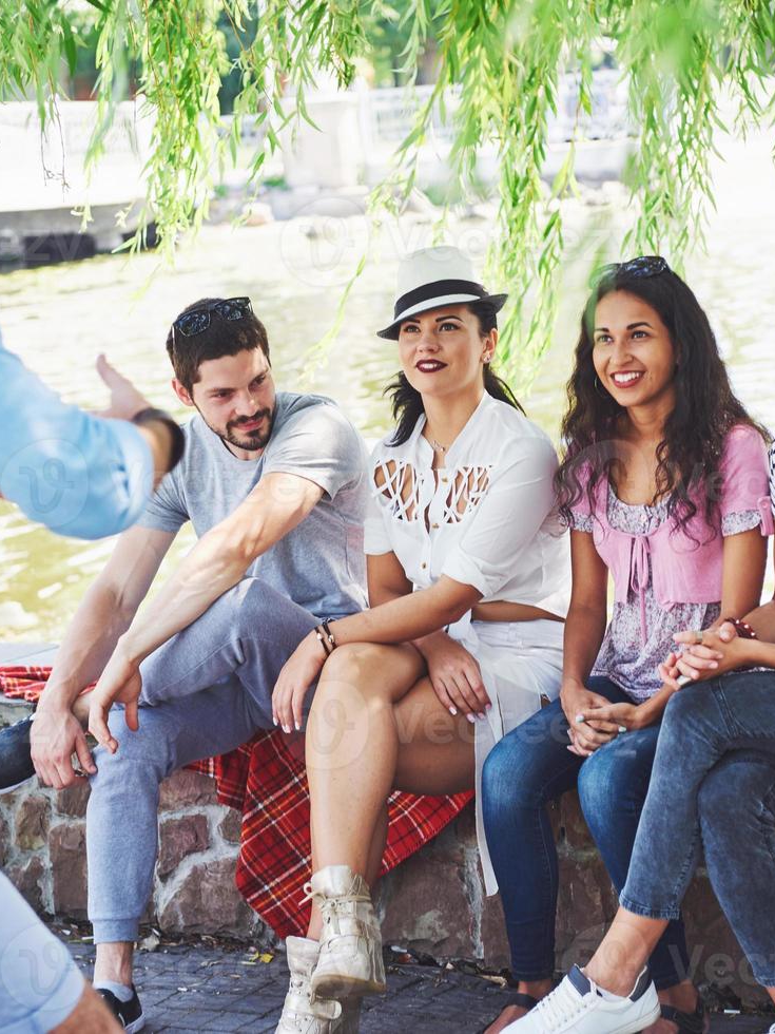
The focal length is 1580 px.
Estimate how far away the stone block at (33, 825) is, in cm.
422.3
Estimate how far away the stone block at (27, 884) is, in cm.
425.8
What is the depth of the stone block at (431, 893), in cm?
374.6
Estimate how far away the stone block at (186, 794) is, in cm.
401.2
